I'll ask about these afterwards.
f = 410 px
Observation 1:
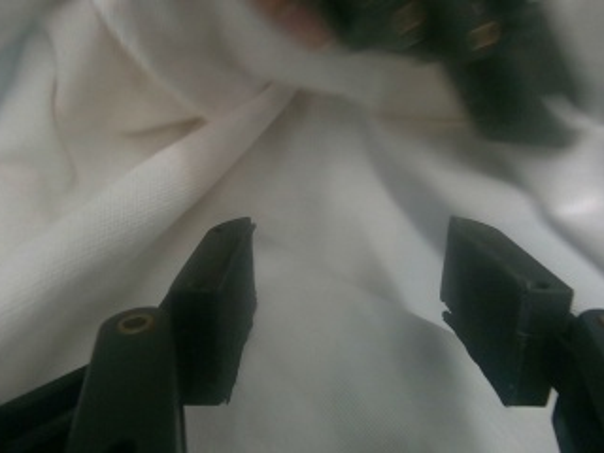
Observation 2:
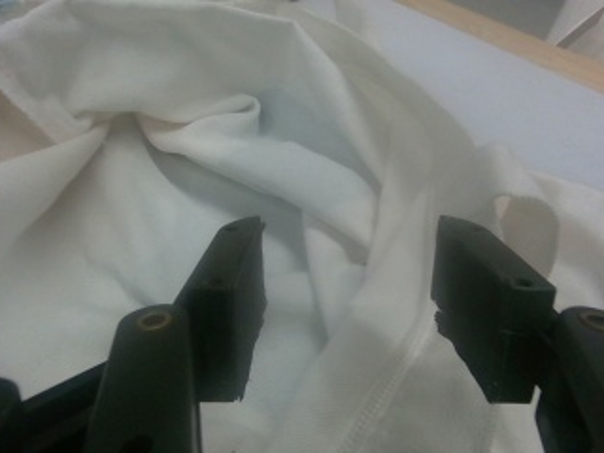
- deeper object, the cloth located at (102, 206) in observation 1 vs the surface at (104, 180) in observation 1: surface at (104, 180) in observation 1
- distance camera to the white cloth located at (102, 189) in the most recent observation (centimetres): 21.2
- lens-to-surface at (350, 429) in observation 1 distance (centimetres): 13.0
